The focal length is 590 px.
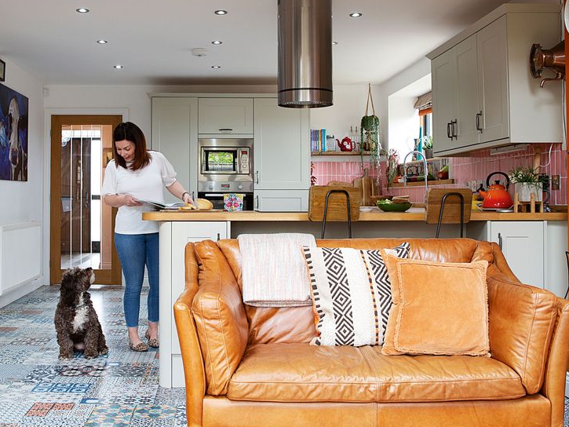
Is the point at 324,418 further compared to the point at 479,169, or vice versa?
the point at 479,169

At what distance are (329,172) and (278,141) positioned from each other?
2.72ft

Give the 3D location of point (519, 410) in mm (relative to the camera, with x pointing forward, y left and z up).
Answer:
(2196, -810, -691)

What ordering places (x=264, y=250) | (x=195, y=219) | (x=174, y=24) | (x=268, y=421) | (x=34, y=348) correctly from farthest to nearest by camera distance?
(x=174, y=24) > (x=34, y=348) > (x=195, y=219) > (x=264, y=250) > (x=268, y=421)

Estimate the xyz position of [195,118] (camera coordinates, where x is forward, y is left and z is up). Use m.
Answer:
(6.39, 0.98, 1.05)

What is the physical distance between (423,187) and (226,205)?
10.5 feet

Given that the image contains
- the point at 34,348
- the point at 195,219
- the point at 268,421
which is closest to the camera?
the point at 268,421

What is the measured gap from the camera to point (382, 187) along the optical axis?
6.95 metres

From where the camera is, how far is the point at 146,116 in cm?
674

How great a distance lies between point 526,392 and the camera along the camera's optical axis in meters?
2.22

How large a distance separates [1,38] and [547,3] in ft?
13.4

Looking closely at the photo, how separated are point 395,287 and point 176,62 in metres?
4.07

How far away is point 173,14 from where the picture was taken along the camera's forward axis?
4319 mm

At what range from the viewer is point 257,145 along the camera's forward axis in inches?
255

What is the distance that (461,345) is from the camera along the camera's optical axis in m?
2.36

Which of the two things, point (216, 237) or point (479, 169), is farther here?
point (479, 169)

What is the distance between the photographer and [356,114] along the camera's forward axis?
7073mm

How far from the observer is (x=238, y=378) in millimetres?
2062

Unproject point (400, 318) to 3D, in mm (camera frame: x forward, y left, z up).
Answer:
(2414, -450, -414)

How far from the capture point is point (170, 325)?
10.0 ft

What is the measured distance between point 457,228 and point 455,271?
119cm

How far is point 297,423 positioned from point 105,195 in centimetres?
208

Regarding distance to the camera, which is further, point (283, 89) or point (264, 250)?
point (283, 89)
